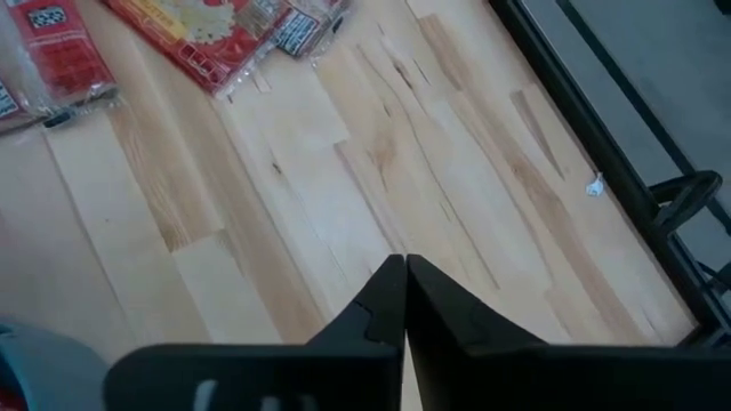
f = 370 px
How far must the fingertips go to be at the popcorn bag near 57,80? 12.8 inches
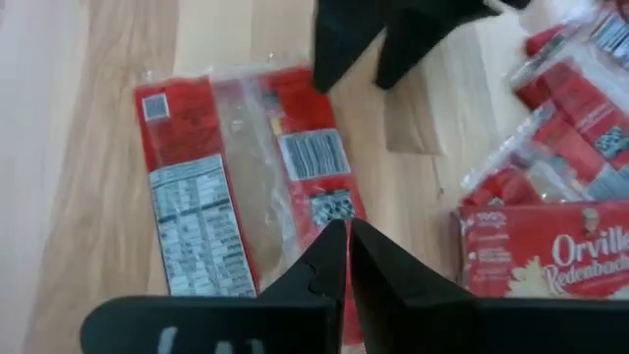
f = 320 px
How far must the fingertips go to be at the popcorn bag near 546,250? 5.7 inches
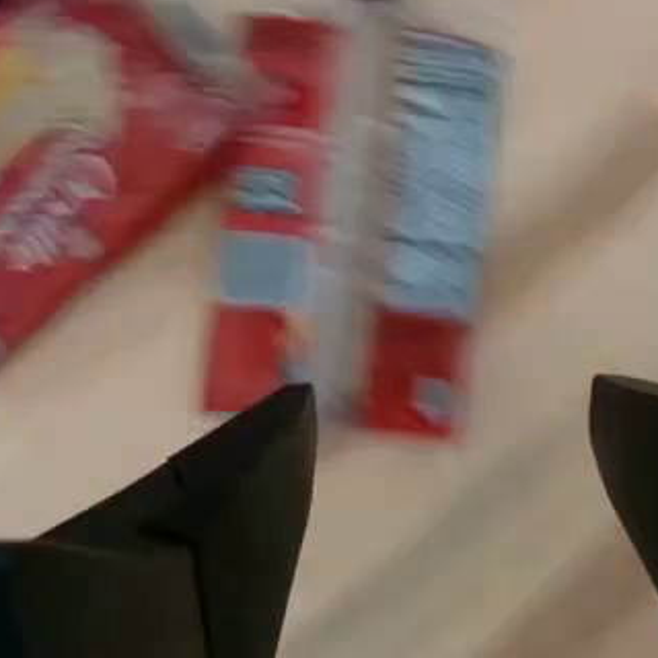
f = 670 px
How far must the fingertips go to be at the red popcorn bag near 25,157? 9.7 inches
